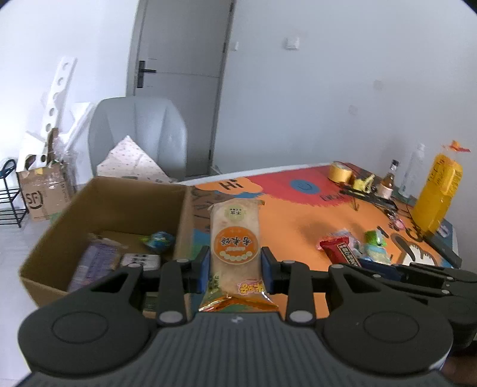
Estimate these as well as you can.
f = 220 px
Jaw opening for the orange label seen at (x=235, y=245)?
3.0 centimeters

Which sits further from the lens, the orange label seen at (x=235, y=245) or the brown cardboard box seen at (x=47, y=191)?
the brown cardboard box

